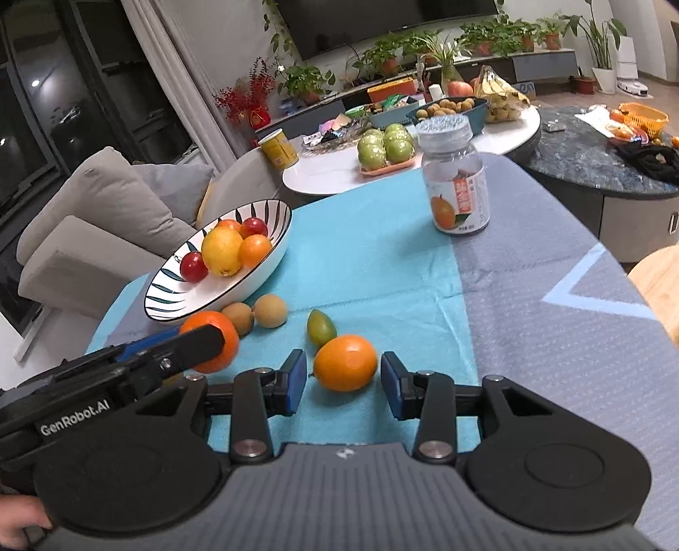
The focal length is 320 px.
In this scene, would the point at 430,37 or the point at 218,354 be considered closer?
the point at 218,354

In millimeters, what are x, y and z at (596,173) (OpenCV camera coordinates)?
(582, -246, 515)

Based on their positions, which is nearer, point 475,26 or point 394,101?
point 394,101

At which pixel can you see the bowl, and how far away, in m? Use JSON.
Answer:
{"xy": [169, 305], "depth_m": 0.295}

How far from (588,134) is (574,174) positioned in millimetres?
299

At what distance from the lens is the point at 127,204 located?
20.07 inches

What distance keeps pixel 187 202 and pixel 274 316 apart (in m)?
0.669

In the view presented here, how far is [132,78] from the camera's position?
1.507 m

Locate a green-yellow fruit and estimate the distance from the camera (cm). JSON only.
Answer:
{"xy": [320, 327], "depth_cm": 19.4}

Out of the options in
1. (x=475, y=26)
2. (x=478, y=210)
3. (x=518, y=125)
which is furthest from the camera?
(x=475, y=26)

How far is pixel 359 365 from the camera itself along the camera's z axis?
0.143 meters

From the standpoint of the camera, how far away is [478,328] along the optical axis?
0.168 metres

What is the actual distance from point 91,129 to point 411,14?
231.7cm

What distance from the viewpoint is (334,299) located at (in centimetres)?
23.4

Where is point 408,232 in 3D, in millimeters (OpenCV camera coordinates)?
(55, -41, 260)

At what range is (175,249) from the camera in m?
0.645

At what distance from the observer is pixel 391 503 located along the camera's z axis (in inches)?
1.59

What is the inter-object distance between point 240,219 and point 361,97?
209.8 cm

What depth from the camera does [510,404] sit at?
73 millimetres

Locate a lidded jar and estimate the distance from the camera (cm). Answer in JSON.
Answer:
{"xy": [456, 187], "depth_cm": 20.5}
